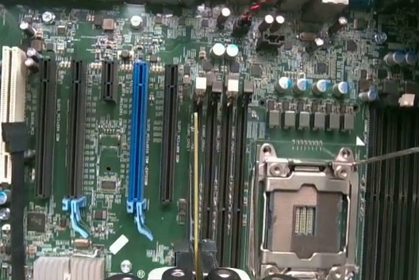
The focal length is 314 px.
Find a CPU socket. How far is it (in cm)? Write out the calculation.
Position in the image: (305, 215)
Edges: (260, 217), (357, 218)
Size in the image = √((357 − 260)² + (218 − 217)²) = 97 px
Physical size ≈ 6.9 cm
Distance = focal length × physical size / size in the image = 314 × 6.9 / 97 = 22.3 cm
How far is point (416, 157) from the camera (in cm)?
21.8
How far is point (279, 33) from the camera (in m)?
0.205
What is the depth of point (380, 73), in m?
0.221
